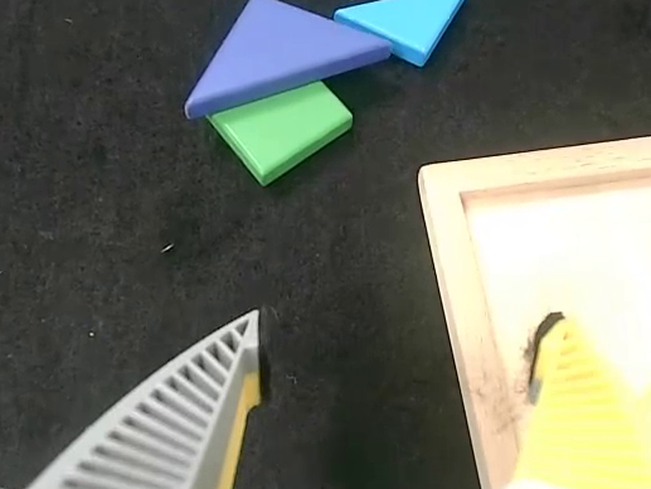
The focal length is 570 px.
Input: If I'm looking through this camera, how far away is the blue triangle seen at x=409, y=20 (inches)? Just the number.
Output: 7.3
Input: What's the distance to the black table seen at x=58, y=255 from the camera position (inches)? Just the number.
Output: 6.6
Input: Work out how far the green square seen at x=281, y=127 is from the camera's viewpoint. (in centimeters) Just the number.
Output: 17.2
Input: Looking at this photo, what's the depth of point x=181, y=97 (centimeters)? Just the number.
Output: 18.5
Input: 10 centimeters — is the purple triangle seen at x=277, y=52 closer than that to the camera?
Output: no
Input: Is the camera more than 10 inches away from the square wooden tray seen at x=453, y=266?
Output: no
